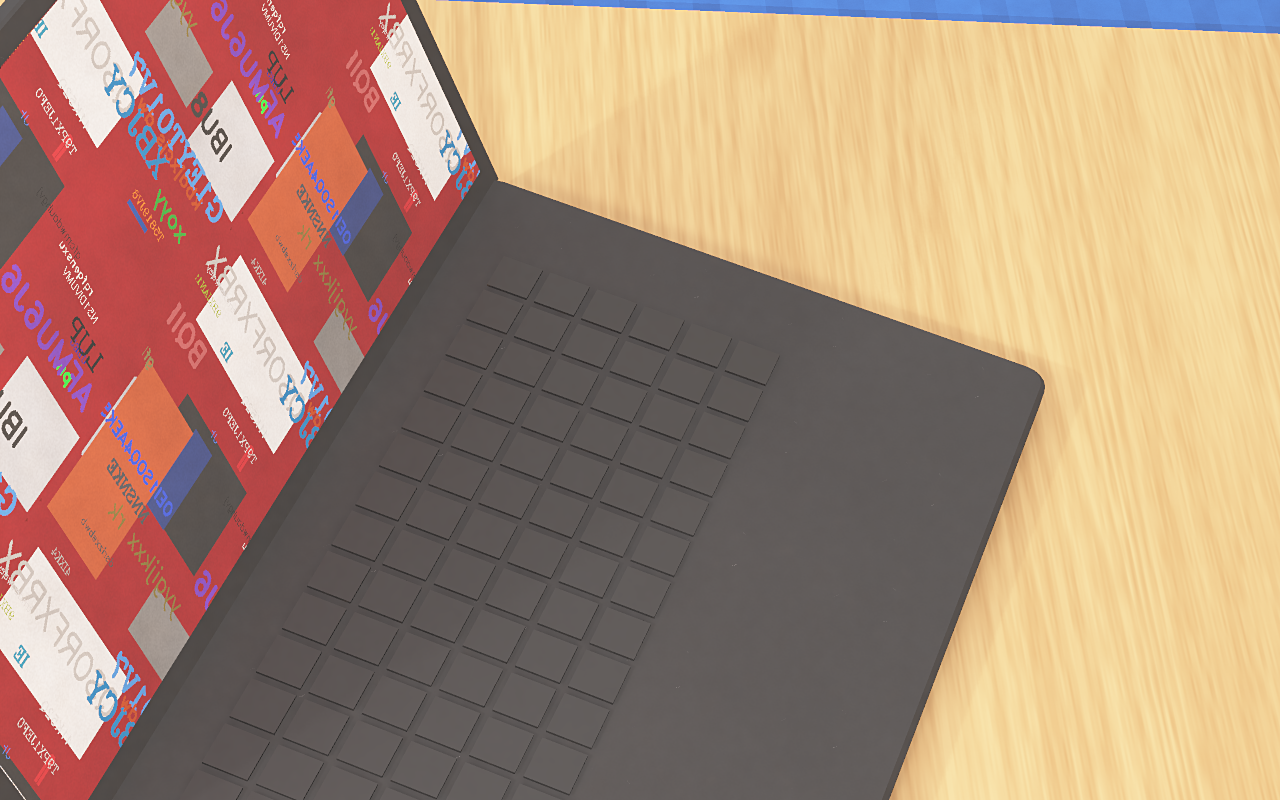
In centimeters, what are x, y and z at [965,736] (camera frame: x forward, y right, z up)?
(88.0, 11.0, -11.3)

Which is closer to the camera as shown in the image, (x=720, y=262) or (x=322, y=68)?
(x=322, y=68)

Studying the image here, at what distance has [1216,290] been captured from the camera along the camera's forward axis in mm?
1025

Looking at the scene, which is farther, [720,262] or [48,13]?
[720,262]

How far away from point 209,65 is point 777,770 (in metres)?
0.29

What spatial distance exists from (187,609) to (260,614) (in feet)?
0.10

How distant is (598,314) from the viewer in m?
0.97

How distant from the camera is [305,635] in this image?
2.833 ft

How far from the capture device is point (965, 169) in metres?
1.05

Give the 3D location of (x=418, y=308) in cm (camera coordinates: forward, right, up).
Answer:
(96.2, -8.2, 3.4)

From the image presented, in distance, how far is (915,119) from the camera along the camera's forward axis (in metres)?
1.07

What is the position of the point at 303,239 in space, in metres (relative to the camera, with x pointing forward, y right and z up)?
(0.899, -0.116, 0.055)

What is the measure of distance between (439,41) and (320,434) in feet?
0.75

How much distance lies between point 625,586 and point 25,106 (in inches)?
10.20

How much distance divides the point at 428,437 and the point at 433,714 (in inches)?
4.56

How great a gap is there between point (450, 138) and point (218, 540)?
0.650 feet

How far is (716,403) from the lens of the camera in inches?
37.22

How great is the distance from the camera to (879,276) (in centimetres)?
101.2

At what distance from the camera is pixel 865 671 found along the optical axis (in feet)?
2.88

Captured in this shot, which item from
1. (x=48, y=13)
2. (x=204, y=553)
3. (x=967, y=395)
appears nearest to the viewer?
(x=48, y=13)

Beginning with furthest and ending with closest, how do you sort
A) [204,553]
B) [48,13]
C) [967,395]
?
[967,395], [204,553], [48,13]

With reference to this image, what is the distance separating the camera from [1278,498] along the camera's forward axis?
96.0 cm
